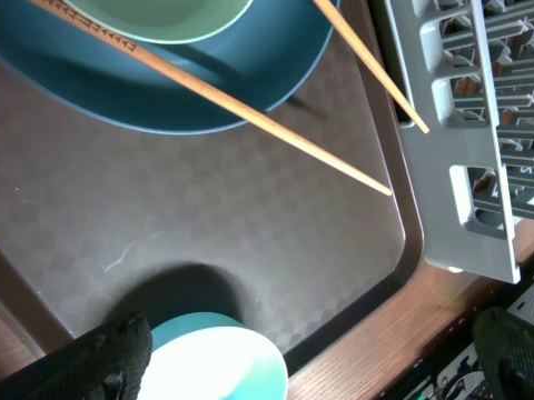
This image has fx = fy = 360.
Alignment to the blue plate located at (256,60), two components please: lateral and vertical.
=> 1 inch left, 2 inches up
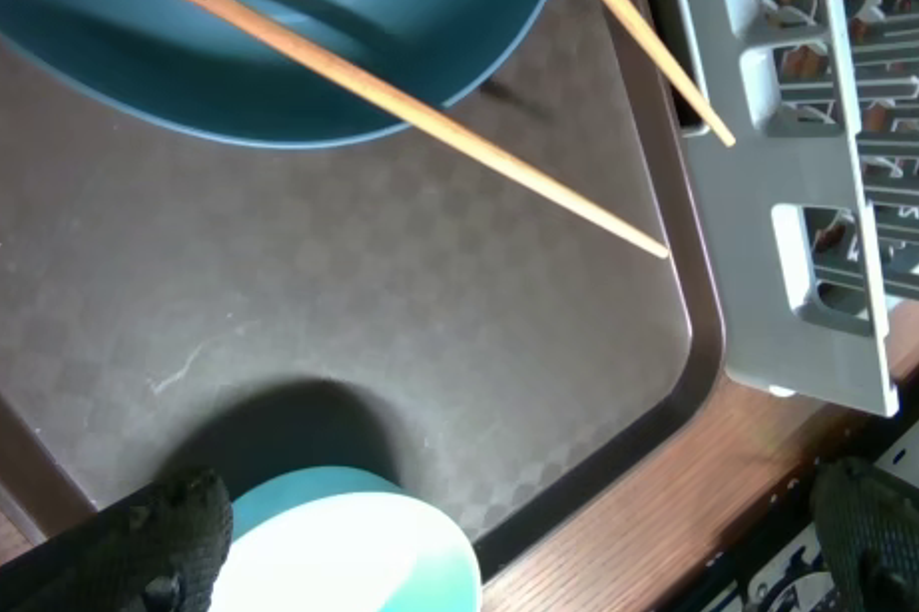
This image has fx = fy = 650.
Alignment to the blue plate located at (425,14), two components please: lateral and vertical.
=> 1 inch left, 2 inches up
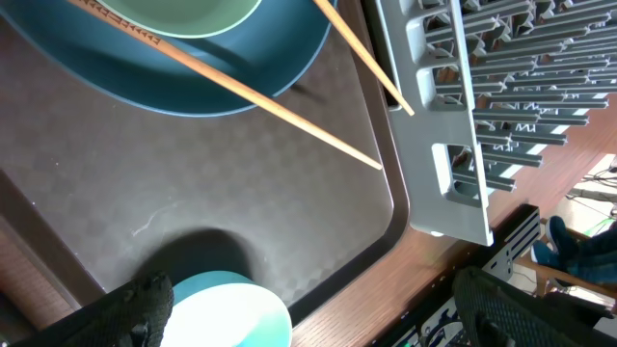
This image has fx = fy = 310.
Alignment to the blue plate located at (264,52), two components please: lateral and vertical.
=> 1 inch left, 2 inches up
